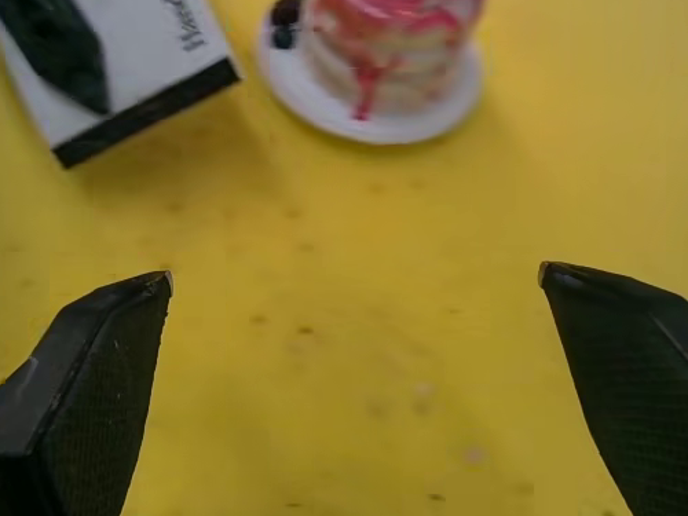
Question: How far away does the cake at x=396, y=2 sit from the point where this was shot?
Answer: 223 millimeters

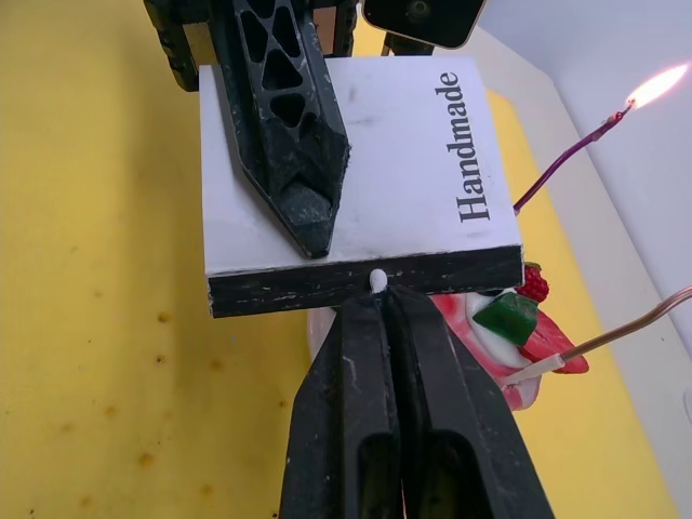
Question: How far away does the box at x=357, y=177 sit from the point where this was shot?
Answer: 113 millimeters

